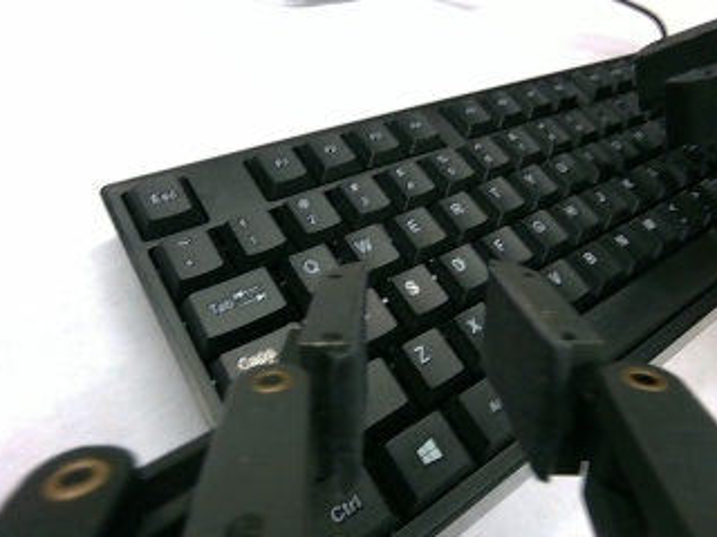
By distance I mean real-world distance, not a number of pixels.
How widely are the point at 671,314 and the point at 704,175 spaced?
94 millimetres

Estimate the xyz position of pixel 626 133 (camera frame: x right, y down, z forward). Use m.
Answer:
(0.122, -0.062, 0.213)

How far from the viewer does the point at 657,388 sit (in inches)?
2.49

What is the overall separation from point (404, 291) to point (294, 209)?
0.04 m

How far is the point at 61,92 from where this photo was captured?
193mm

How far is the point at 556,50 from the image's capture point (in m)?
0.29

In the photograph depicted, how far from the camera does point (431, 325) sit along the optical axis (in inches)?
5.61

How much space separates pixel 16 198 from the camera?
0.530 feet

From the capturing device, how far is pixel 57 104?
0.19 meters

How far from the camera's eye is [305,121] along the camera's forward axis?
8.24 inches

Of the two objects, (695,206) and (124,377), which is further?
(695,206)

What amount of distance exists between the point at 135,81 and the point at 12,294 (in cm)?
10.5

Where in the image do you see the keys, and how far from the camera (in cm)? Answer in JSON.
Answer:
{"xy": [417, 168], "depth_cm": 17.1}

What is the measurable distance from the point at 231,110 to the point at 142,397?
0.406 feet

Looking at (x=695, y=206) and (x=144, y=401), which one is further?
(x=695, y=206)

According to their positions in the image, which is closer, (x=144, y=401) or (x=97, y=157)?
(x=144, y=401)

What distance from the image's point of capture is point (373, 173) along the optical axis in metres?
0.17

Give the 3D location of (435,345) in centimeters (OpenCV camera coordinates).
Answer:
(2.2, 2.1, 13.4)
